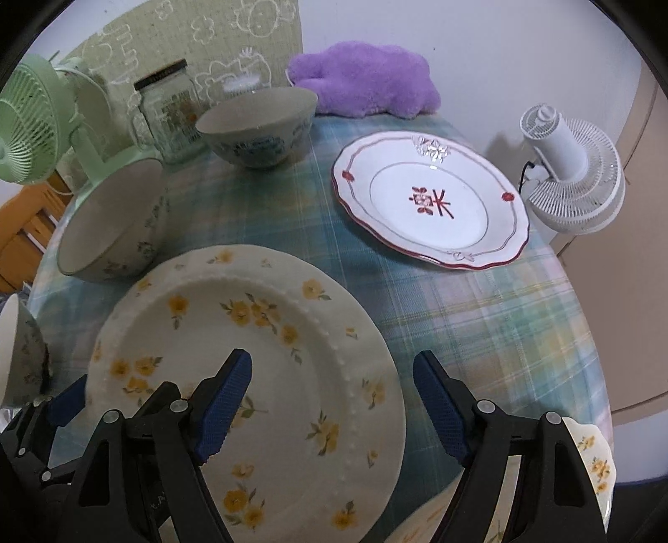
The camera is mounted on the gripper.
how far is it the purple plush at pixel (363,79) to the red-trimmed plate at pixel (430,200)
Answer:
About 21.0 centimeters apart.
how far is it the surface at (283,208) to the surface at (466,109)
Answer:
About 47.3 centimeters apart.
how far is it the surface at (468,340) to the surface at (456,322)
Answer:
About 1.5 centimeters apart.
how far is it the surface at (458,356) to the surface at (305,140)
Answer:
About 28.1 centimeters apart.
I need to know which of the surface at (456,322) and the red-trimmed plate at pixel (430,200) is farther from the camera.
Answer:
I'd go with the red-trimmed plate at pixel (430,200).
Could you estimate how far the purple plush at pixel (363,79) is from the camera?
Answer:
Somewhere near 26.1 centimeters.
